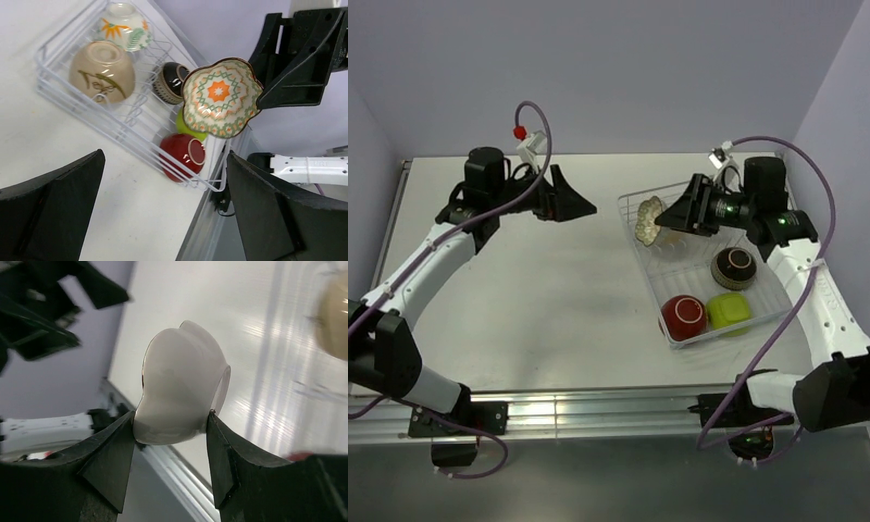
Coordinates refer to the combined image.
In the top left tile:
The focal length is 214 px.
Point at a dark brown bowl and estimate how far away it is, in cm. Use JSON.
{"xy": [171, 81], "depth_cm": 50.2}
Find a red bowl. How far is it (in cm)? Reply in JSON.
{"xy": [181, 155], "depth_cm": 44.3}
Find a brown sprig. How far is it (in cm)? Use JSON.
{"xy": [102, 70], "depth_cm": 33.3}
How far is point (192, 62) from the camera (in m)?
0.71
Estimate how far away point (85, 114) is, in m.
0.41
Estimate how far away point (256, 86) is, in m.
0.24
